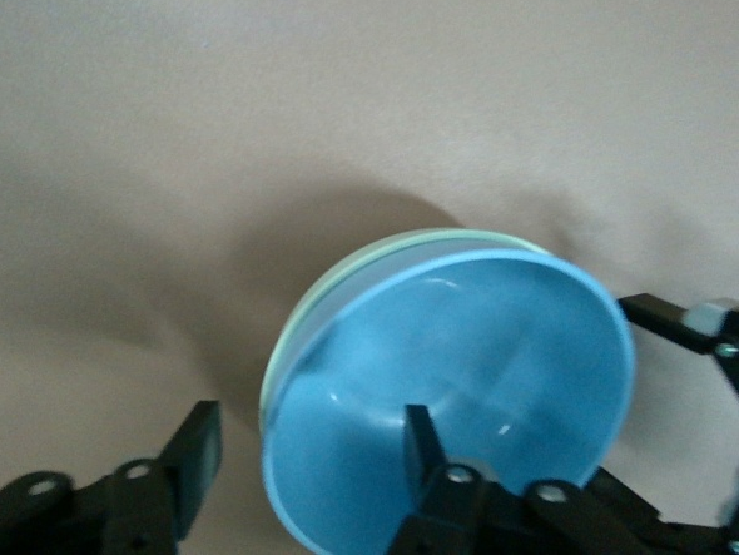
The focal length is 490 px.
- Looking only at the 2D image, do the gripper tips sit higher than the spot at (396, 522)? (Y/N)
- Y
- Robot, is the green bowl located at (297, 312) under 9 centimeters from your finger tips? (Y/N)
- Y
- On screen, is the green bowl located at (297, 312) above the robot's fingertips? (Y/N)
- Y
